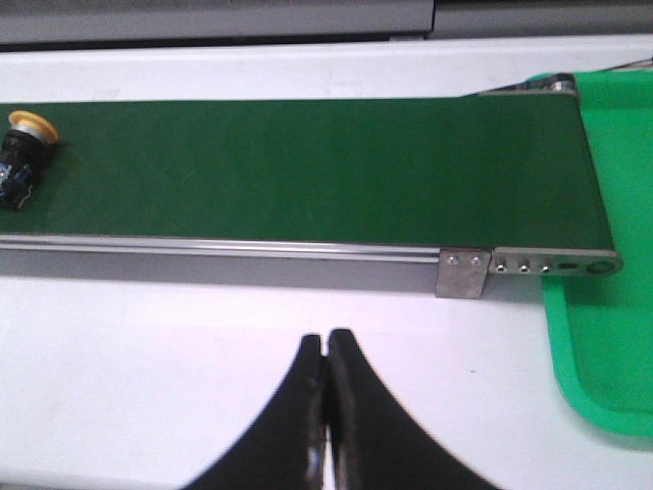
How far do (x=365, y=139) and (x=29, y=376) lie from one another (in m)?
0.319

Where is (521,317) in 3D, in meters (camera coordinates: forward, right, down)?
(0.375, 0.143, 0.062)

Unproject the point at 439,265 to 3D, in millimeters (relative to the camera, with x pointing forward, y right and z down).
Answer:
(348, 76, 22)

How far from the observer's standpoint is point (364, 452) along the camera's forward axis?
0.225 feet

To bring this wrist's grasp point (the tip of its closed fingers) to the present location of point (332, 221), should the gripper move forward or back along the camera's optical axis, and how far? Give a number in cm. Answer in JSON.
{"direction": "forward", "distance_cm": 24.0}

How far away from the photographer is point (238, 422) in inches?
13.98

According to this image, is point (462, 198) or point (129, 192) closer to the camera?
point (462, 198)

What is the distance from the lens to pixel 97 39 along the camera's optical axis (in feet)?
1.943

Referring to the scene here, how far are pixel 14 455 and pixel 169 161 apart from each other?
0.786 feet

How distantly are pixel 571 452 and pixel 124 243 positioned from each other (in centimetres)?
33.5

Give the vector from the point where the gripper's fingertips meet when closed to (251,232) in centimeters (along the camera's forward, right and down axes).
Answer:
(24.4, -5.8, -3.3)

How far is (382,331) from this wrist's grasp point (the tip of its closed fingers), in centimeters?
26.9

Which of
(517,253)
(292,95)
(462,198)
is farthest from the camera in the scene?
(292,95)

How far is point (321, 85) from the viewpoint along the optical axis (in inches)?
21.06

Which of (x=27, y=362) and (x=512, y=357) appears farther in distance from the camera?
(x=27, y=362)

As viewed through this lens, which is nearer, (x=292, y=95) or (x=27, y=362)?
(x=27, y=362)

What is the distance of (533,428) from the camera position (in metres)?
0.330

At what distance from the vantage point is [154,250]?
0.371 meters

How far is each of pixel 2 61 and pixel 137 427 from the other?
19.99 inches

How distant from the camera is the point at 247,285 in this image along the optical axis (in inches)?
16.45

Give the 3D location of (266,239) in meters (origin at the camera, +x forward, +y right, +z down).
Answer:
(0.357, -0.046, 0.004)

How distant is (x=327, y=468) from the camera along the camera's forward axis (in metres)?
0.089

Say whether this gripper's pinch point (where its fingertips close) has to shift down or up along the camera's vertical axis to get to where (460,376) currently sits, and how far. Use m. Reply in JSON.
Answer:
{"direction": "down", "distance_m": 0.068}

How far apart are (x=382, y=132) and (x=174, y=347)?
235 mm

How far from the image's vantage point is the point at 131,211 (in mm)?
384

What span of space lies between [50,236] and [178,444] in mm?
181

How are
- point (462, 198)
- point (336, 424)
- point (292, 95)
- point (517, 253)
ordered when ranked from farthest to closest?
point (292, 95) → point (462, 198) → point (517, 253) → point (336, 424)
